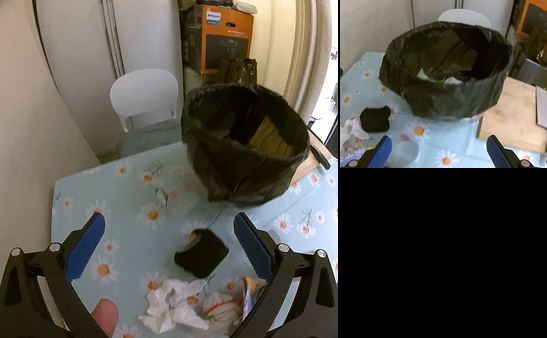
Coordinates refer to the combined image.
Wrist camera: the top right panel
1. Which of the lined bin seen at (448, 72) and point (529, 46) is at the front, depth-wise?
The lined bin seen at (448, 72) sits closer.
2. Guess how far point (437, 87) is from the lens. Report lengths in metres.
It's 0.169 m away.
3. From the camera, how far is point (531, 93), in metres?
0.380 m from the camera.
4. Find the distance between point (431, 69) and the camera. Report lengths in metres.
About 0.406 m.
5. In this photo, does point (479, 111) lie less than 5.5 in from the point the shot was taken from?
no
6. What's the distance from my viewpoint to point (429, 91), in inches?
Around 7.0 in.
